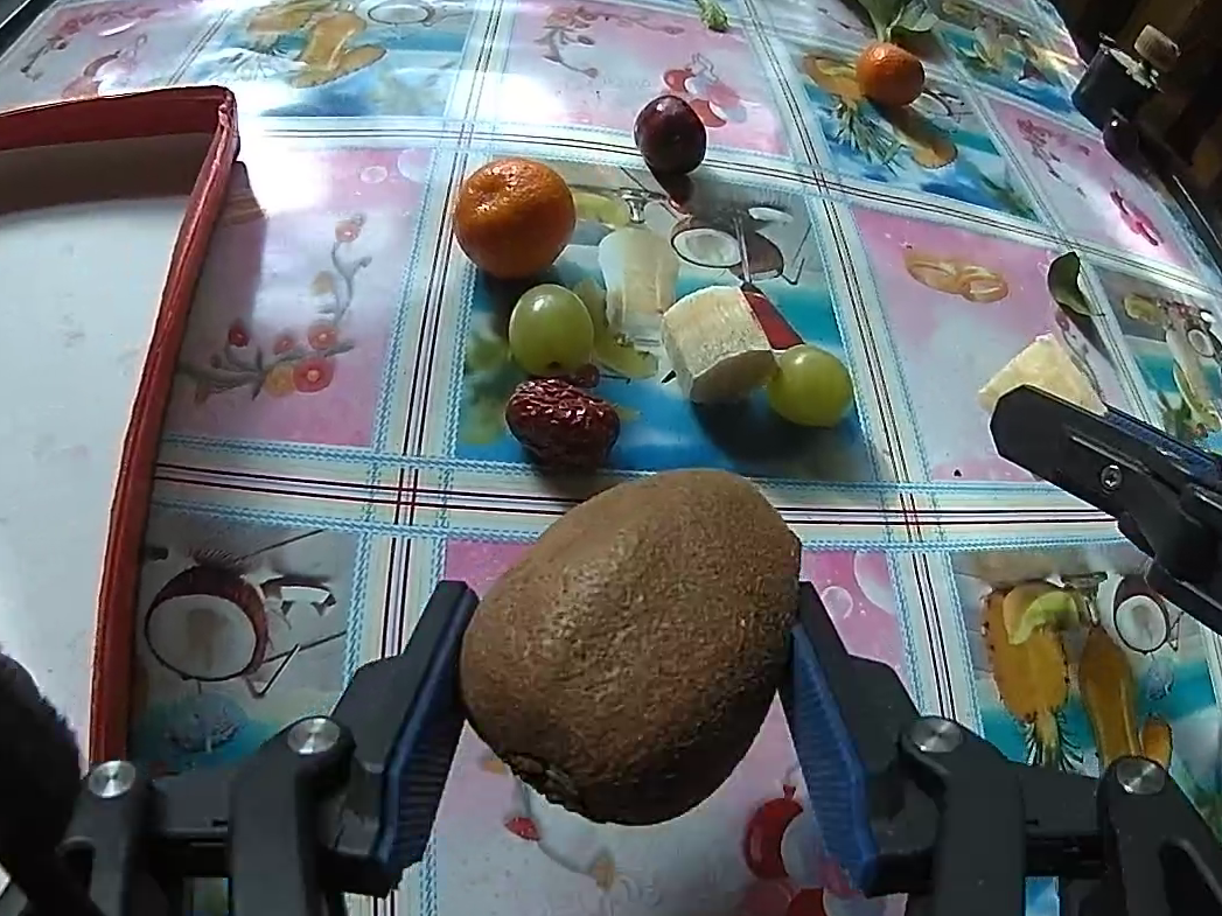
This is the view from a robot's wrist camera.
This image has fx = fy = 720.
<question>With a gradient filter shading the lower part of the frame, which of the brown kiwi or the banana chunk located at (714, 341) receives heavier shading?
[A] the banana chunk [B] the brown kiwi</question>
<answer>B</answer>
<question>If the picture were gradually cropped from its right side, which of the banana chunk or the small orange located at (514, 214) would survive longer?
[A] the banana chunk [B] the small orange</question>
<answer>B</answer>
<question>Towing the brown kiwi and the small orange located at (514, 214) away from the lens together, is the brown kiwi the trailing one?
[A] yes [B] no</question>
<answer>A</answer>
<question>Before grasping, the arm should get the red-rimmed white tray located at (21, 309) into the image centre. Should the camera yaw left or right?
[A] right [B] left</question>
<answer>B</answer>
<question>Subtracting the camera distance of the brown kiwi from that of the banana chunk, is the result negative or positive?
[A] negative [B] positive</question>
<answer>B</answer>
<question>In a per-half count of items, which half's total, right or left, does the red-rimmed white tray located at (21, 309) not add to?
[A] left [B] right</question>
<answer>B</answer>
